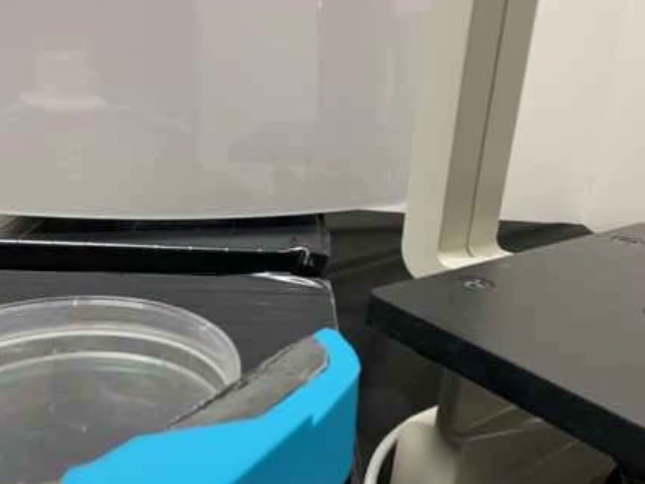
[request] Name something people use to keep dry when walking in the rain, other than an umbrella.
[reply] a raincoat
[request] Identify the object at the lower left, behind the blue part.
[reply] It is a clear, shallow round dish that looks like a petri dish.
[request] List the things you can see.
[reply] clear round dish, blue gripper finger, black plate, white equipment, pale cable
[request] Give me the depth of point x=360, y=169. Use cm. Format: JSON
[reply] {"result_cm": 45.1}
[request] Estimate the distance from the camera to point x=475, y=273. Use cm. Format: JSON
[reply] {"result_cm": 27.6}
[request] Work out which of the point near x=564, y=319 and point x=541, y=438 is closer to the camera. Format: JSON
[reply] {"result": "point near x=564, y=319"}
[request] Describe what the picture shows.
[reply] A blue gripper finger with a grey pad is next to a clear round dish on a black surface, with a black plate to the right and pale equipment behind.
